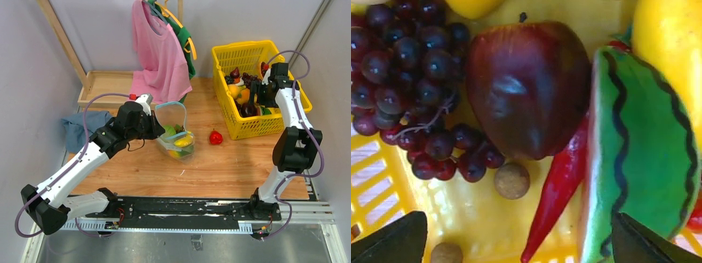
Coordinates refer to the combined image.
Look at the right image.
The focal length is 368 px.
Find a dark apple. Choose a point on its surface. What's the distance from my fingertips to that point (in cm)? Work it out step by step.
Where the fingertips would meet: at (517, 222), depth ~ 14.9 cm
Dark apple: at (529, 87), depth ~ 20.1 cm
Ahead = object depth - fingertip depth = 20.1 - 14.9 = 5.2 cm
Right of the fingertips ~ 0.4 cm
Down from the fingertips ~ -6.7 cm
Straight-line distance = sqrt(ahead**2 + right**2 + down**2) = sqrt(5.2**2 + 0.4**2 + (-6.7)**2) = 8.5 cm
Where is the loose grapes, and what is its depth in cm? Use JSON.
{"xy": [409, 64], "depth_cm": 20.9}
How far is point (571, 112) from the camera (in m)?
0.216
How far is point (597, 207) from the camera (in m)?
0.190
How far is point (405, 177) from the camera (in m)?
0.293
